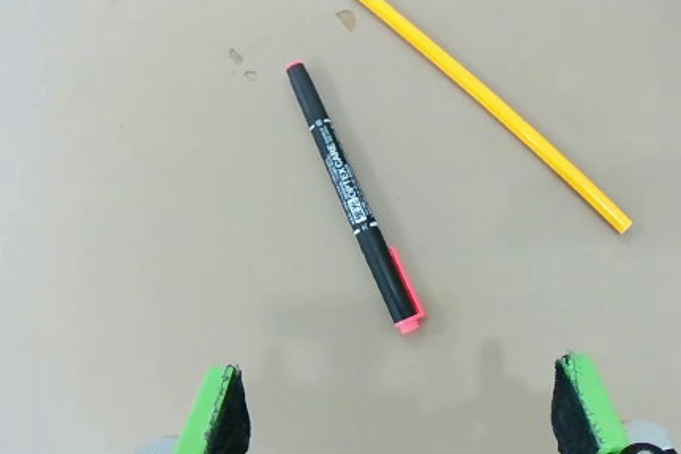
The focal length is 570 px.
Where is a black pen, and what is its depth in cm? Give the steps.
Pixel: (349, 198)
Edge pixels: (294, 64), (414, 329)
Span in pixels = sqrt((414 - 294)^2 + (329 - 64)^2) = 291 px
Actual span: about 13.2 cm
Depth = focal length * actual span / span in pixels = 570 * 13.2 / 291 = 25.9 cm
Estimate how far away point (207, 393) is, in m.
0.126
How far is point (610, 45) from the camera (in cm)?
24.7
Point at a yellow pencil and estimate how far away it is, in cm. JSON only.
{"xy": [481, 95], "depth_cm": 24.8}
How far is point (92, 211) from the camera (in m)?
0.277
